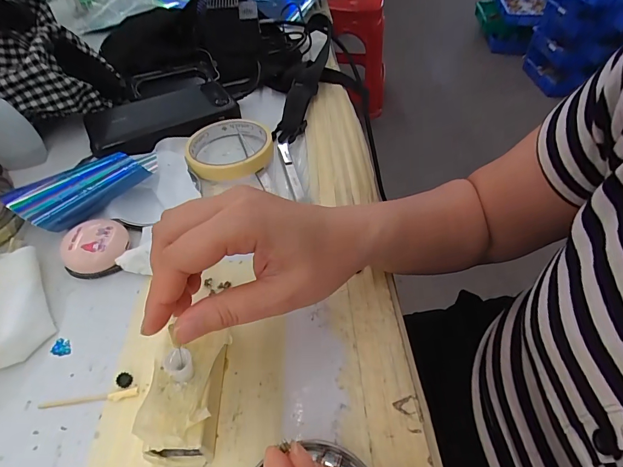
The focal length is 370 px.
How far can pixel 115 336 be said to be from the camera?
0.257 m

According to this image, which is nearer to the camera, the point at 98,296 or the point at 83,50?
the point at 98,296

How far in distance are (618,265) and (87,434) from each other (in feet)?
1.038

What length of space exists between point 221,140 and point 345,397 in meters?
0.297

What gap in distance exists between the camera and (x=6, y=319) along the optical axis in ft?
0.809

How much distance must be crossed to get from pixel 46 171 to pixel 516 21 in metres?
2.696

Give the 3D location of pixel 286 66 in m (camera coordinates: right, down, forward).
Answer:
(-0.034, -0.223, 0.489)

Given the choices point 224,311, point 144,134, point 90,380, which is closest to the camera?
point 224,311

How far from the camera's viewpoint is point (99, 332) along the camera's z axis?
0.259 metres

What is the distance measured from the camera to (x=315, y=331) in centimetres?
26.0

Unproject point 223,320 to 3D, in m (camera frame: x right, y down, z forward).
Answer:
(-0.045, 0.044, 0.187)

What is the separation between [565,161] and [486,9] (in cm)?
259.4

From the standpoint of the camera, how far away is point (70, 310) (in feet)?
0.884

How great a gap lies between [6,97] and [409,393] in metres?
0.446

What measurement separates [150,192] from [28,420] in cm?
19.7

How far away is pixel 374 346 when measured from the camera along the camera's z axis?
0.252 meters

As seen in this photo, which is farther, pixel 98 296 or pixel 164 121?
pixel 164 121

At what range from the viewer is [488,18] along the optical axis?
2.275 metres

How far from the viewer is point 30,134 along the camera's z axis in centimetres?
36.8

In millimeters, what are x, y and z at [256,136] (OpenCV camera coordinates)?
(-61, -107, 404)

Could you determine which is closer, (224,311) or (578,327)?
(224,311)

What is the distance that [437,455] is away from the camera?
0.213 meters

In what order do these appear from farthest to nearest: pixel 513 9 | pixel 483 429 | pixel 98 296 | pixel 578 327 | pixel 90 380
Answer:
1. pixel 513 9
2. pixel 483 429
3. pixel 98 296
4. pixel 90 380
5. pixel 578 327
